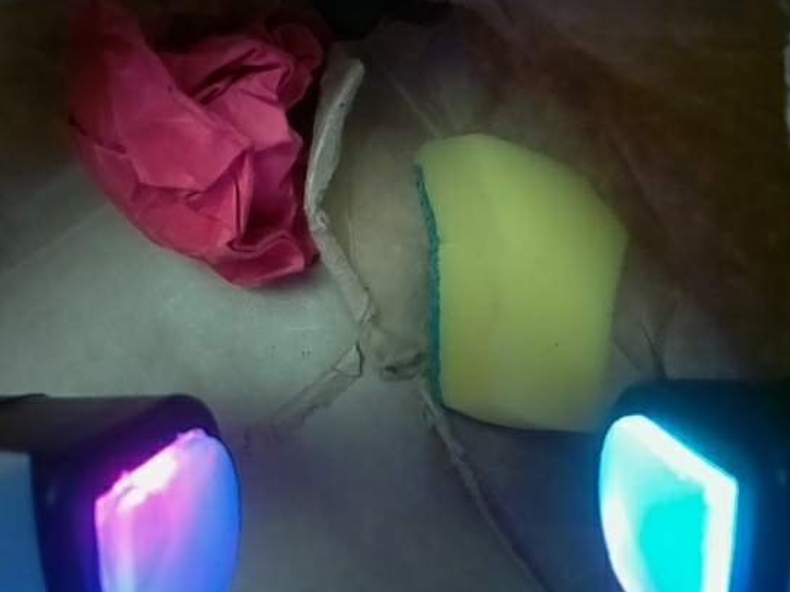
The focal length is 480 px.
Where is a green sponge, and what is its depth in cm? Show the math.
Pixel: (526, 241)
Endpoints: (517, 146), (537, 427)
Span in pixels = √((537 - 517)² + (427 - 146)²) = 282 px
Physical span ≈ 5.7 cm
Depth = focal length · physical span / span in pixels = 480 · 5.7 / 282 = 9.7 cm
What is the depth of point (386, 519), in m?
0.11
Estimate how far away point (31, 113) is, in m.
0.10
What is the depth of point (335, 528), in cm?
10.5
